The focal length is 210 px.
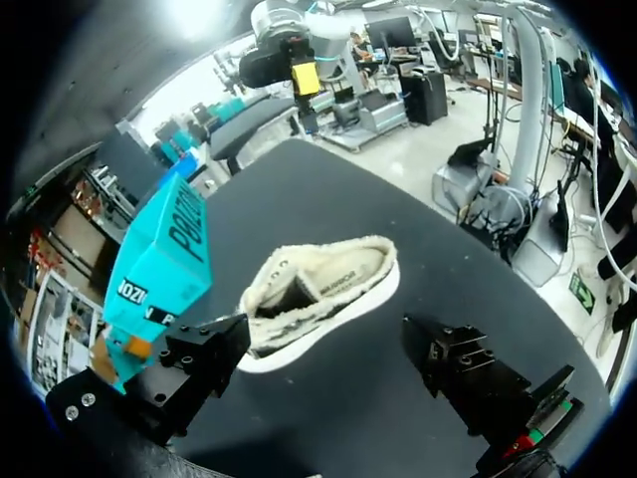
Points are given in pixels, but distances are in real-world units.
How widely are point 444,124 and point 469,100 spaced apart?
107.3cm

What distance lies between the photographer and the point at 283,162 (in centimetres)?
57.8

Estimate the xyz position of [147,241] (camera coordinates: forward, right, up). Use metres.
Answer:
(0.563, -0.637, 0.014)

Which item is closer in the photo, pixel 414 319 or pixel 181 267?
pixel 414 319

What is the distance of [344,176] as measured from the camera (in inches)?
16.86

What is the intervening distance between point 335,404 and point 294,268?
173 mm

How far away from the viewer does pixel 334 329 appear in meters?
0.255

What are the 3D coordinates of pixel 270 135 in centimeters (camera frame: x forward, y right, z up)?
(244.5, -71.1, 143.9)

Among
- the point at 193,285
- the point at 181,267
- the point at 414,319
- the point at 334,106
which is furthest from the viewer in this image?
the point at 334,106

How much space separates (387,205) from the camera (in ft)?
1.116

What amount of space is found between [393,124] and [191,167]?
5.951ft

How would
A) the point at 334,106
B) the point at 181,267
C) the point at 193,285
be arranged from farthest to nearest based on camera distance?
the point at 334,106 > the point at 193,285 > the point at 181,267

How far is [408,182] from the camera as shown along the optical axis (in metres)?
1.338

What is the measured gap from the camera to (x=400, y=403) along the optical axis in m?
0.172

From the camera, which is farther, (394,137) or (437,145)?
(394,137)

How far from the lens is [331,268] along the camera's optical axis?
264 millimetres

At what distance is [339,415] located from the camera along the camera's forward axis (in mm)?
186

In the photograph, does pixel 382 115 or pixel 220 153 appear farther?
pixel 382 115

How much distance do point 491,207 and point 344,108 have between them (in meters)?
1.830

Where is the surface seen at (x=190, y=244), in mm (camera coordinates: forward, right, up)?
(391, -289, 2)

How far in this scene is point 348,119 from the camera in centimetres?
200.9

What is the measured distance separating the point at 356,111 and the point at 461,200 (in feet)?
5.620

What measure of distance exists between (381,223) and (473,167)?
903 mm
